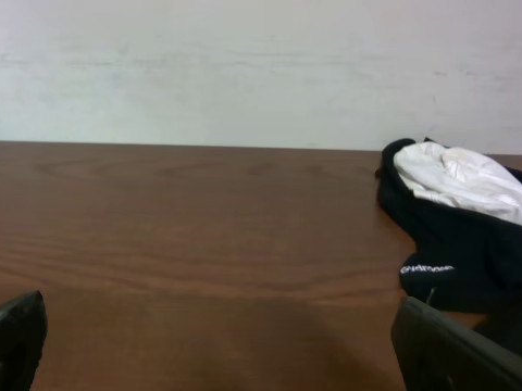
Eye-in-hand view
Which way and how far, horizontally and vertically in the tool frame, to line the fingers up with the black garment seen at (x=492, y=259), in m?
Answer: 0.251 m right, 0.118 m down.
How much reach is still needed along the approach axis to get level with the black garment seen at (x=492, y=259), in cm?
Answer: Around 19.9 cm.
